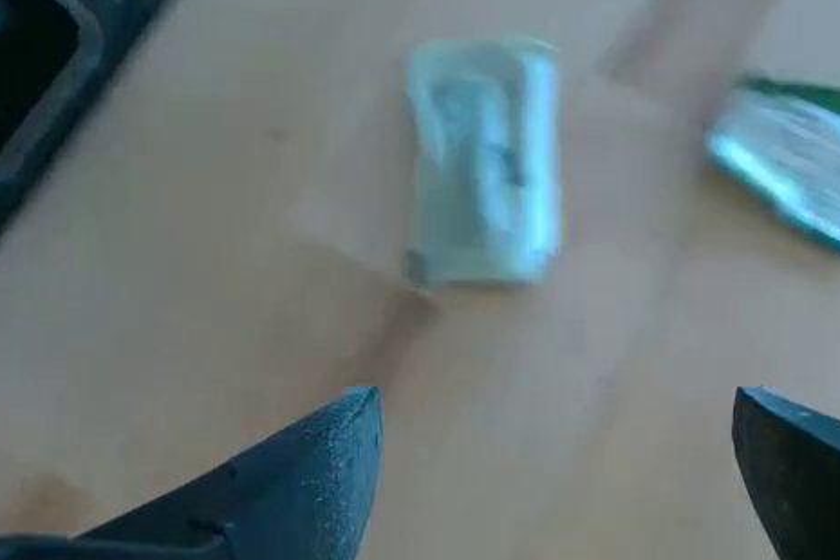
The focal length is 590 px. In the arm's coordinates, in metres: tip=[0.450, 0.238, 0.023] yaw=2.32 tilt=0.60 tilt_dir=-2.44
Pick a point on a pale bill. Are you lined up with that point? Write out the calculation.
Pale bill: at (486, 158)
Where the gripper would land if it went straight down: (549, 418)
Offset right in the picture ≈ -0.015 m
Offset up in the picture ≈ 0.062 m
Picture right, in the arm's axes = (cos(yaw), sin(yaw)) = (cos(2.32), sin(2.32)) = (-0.681, 0.732)
Picture up, in the arm's axes = (-sin(yaw), cos(yaw)) = (-0.732, -0.681)
Move = offset right × picture right + offset up × picture up = -0.015 × (-0.681, 0.732) + 0.062 × (-0.732, -0.681) = (-0.035, -0.053) m
Target = tip + move = (0.450, 0.238) + (-0.035, -0.053) = (0.415, 0.185) m
Distance to move = √((-0.035)² + (-0.053)²) = 0.064 m
Lined up (within 0.02 m)? 0.064 ≥ 0.02, so no
